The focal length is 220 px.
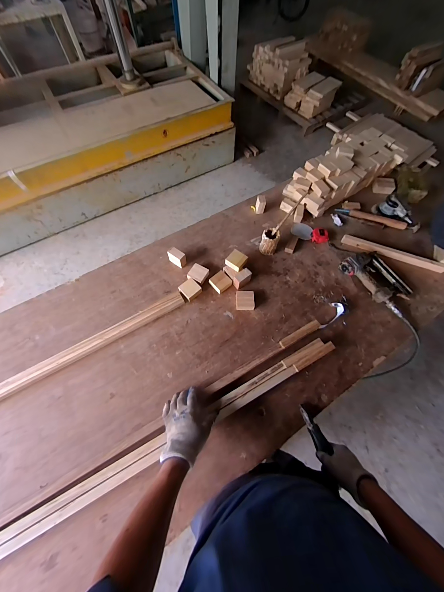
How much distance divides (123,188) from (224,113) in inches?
38.56

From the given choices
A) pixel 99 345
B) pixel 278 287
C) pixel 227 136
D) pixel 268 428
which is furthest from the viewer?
pixel 227 136

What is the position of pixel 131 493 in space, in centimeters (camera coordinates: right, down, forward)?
(-23.1, 50.6, 56.8)

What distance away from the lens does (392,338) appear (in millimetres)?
733

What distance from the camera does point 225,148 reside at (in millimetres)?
1936

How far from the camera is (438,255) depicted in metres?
0.83

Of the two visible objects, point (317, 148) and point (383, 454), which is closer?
point (383, 454)

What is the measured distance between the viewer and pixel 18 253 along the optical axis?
1760 mm

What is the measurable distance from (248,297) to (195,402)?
37.1 cm

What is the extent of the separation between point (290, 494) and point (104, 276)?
0.80 meters

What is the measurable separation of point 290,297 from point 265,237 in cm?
23.9

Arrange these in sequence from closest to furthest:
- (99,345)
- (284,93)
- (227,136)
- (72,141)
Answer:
(99,345) < (72,141) < (227,136) < (284,93)

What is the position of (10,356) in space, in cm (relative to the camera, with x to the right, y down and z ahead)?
(-66.9, 19.1, 70.5)

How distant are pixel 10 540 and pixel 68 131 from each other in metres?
2.09

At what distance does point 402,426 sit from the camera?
1.21 metres

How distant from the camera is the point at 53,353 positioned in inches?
28.06

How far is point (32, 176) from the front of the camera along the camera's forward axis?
1431mm

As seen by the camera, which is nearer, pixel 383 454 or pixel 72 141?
pixel 383 454

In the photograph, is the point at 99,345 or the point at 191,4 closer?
the point at 99,345

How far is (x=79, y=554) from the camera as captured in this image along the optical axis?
51.9 cm

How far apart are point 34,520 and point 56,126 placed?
2.17 m

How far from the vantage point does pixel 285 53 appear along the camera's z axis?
6.463 feet

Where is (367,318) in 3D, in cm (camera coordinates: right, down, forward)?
(50.5, 7.9, 77.2)
